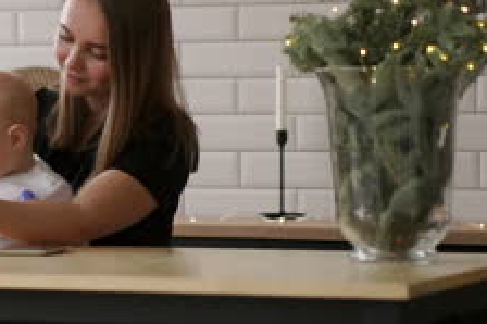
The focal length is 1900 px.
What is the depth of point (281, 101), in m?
4.410
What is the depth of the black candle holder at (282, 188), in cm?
443.4
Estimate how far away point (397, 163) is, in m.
2.539
